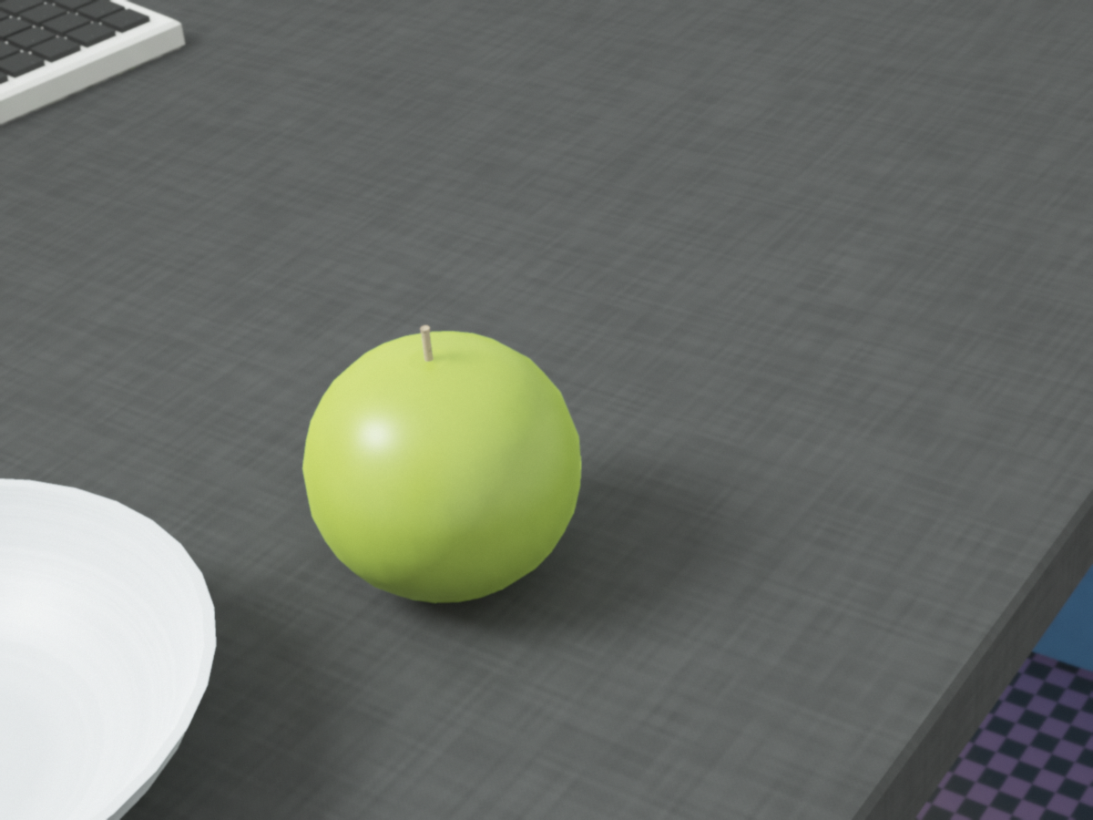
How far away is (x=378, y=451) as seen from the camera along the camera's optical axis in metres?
0.556

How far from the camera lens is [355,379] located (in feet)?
1.884

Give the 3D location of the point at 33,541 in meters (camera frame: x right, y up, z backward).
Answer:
(-0.148, -0.038, -0.597)

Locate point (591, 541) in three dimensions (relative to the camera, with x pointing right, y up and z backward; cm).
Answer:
(1.3, -3.9, -61.7)

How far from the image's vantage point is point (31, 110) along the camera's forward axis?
0.897m

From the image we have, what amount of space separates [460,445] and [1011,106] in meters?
0.372

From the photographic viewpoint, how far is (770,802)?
52.2 cm

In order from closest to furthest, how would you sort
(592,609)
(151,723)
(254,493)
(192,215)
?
(151,723)
(592,609)
(254,493)
(192,215)

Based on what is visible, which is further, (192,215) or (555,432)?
(192,215)

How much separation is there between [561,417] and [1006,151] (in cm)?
30.0

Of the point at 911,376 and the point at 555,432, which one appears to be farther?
the point at 911,376

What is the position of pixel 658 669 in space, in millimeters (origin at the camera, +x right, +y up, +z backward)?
(31, -71, -567)

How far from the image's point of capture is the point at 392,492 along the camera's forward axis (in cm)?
55.5

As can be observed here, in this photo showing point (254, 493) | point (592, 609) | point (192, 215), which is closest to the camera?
point (592, 609)

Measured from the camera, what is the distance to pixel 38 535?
597mm

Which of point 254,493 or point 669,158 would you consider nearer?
point 254,493

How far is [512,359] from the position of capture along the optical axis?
1.899ft

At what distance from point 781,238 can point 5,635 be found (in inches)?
12.59

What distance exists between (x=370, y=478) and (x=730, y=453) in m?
0.140

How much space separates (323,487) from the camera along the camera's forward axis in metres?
0.569

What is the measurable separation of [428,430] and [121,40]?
17.11 inches

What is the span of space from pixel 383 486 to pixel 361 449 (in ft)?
0.041

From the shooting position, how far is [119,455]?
2.212 ft
